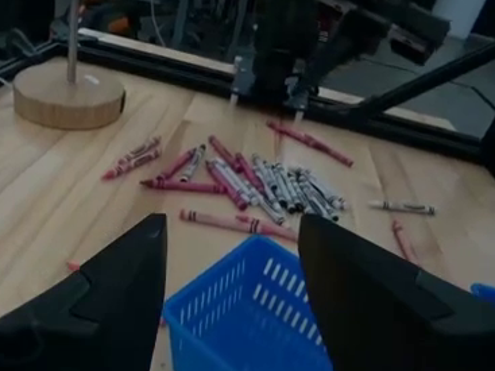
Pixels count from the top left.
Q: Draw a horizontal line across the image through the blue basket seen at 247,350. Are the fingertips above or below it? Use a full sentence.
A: In the image, the fingertips are above the blue basket seen at 247,350.
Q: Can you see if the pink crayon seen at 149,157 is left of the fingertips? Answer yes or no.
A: Yes.
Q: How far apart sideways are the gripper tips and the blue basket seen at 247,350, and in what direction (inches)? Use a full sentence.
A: Taken left-right from the claw, the blue basket seen at 247,350 is located 0.9 in right.
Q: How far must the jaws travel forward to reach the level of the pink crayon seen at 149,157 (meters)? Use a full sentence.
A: For the fingertips to be even with the pink crayon seen at 149,157, the arm must advance 0.378 m.
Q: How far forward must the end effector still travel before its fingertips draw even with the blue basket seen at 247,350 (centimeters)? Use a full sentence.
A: Along the tool axis, the blue basket seen at 247,350 sits beyond the tool tip by 14.7 cm.
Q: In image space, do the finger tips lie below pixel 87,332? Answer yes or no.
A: No.
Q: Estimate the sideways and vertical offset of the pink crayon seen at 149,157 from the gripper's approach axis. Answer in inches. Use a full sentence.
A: The sideways and vertical offset from the gripper's axis to the pink crayon seen at 149,157 is 2.8 in left and 4.4 in down.
